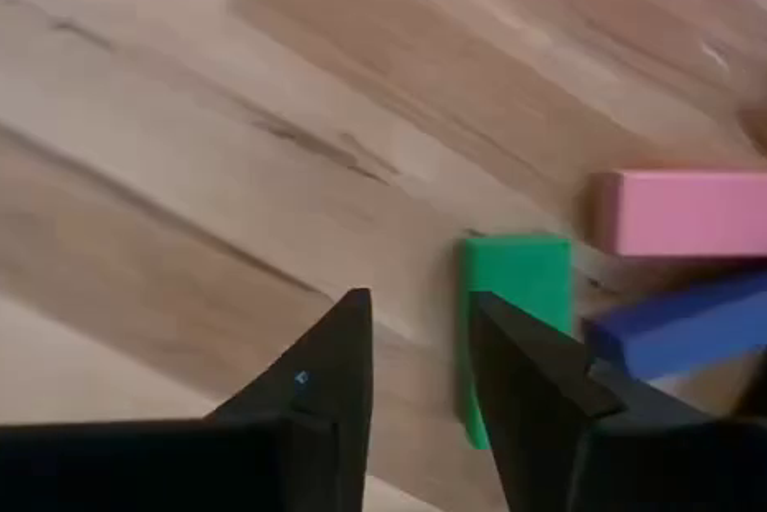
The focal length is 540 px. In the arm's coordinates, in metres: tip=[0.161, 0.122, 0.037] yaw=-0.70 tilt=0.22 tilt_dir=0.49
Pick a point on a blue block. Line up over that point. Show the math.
Blue block: pixel (729, 318)
Where the gripper would land: (407, 257)
Offset right in the image ≈ 0.088 m
Offset up in the image ≈ -0.015 m
Image right, in the arm's axes = (cos(yaw), sin(yaw)) = (cos(-0.70), sin(-0.70)) = (0.765, -0.644)
Image up, in the arm's axes = (-sin(yaw), cos(yaw)) = (0.644, 0.765)
Move = offset right · image right + offset up · image up = 0.088 · (0.765, -0.644) + (-0.015) · (0.644, 0.765) = (0.058, -0.068) m
New position = tip + move = (0.161, 0.122) + (0.058, -0.068) = (0.219, 0.054) m
Length of the move = √(0.058² + (-0.068)²) = 0.089 m
Lined up before moving (within 0.02 m)? 0.089 ≥ 0.02, so no
